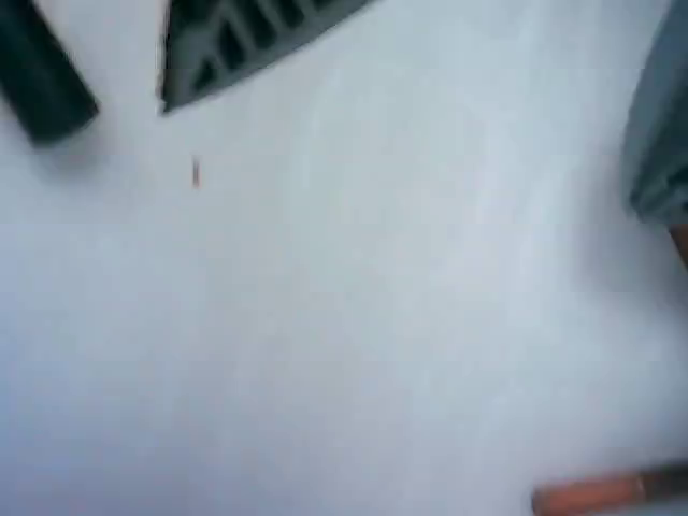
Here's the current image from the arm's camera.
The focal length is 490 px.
The point at (655, 29) is how far from the point at (584, 424) (centimetres)? Format: JSON
Answer:
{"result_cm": 16.4}
If I'm looking through this camera, how far away is the point at (655, 29) (centimetres)? Format: JSON
Answer:
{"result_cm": 20.1}
Give the depth of the point at (584, 424) relative to the camera. In centimetres, please. Format: JSON
Answer:
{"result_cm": 19.4}
Estimate the camera's range to the point at (596, 450). In centimetres, please. Format: JSON
Answer:
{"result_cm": 19.7}
